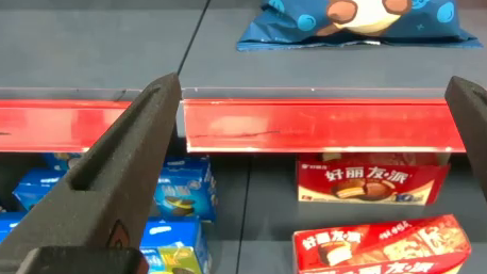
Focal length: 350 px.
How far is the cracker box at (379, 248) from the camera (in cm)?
48.6
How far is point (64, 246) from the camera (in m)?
0.061
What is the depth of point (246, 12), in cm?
36.7
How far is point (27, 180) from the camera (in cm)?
53.5
